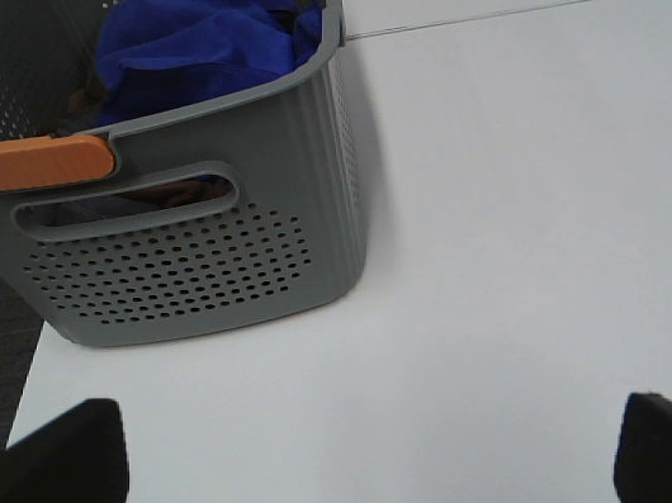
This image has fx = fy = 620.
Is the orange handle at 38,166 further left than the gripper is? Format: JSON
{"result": true}

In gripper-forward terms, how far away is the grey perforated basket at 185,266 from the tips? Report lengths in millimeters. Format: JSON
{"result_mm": 262}

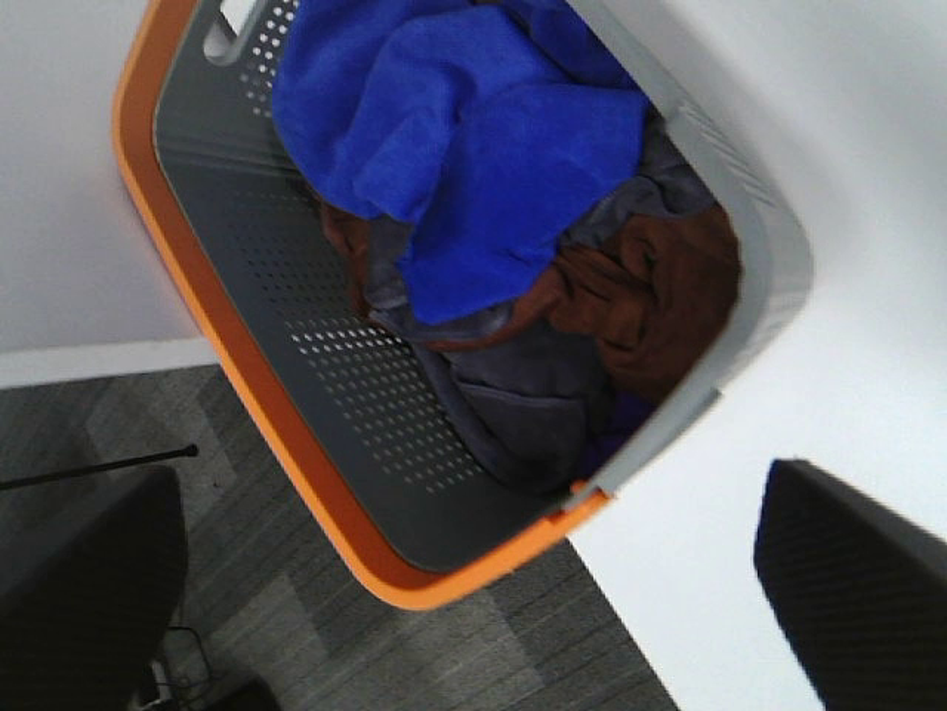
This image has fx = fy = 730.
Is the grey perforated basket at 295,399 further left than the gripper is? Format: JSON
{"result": true}

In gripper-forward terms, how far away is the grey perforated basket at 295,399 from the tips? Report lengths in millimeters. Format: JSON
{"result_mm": 276}

